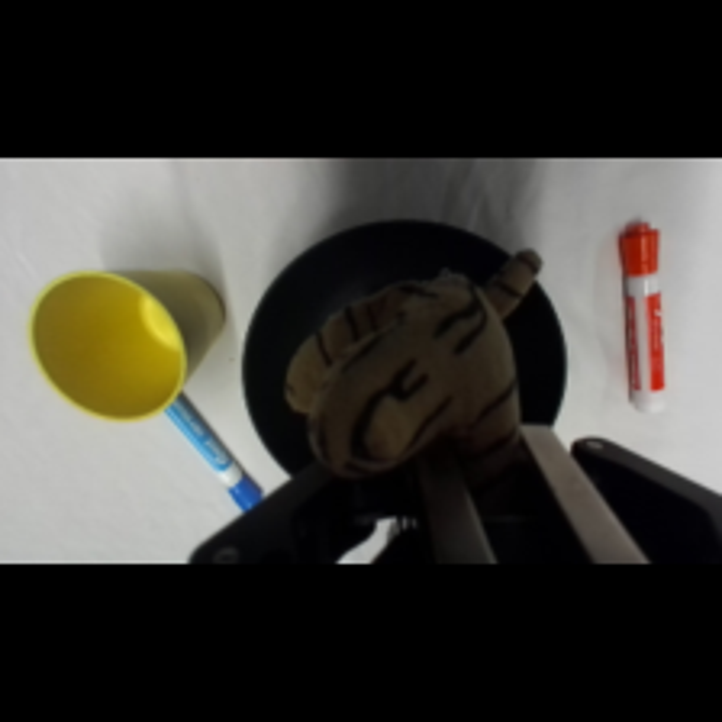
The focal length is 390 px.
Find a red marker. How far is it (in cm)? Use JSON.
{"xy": [643, 314], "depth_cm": 24.3}
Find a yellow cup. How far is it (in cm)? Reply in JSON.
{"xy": [104, 343], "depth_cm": 23.6}
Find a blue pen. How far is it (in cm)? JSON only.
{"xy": [211, 449], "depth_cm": 28.7}
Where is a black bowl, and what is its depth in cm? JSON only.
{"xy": [282, 340], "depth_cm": 23.3}
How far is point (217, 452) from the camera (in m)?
0.290
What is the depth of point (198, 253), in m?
0.254
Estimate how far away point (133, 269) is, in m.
0.259
